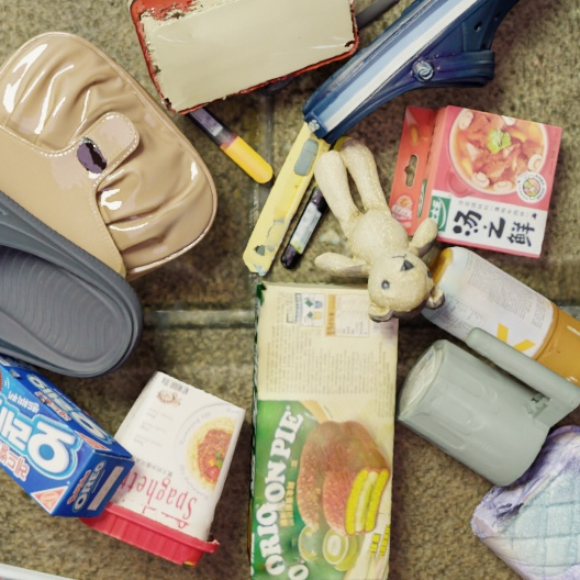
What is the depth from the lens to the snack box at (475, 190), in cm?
85.3
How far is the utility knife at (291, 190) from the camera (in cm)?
85.2
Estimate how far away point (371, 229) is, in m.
0.770
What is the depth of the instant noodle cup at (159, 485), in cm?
79.9
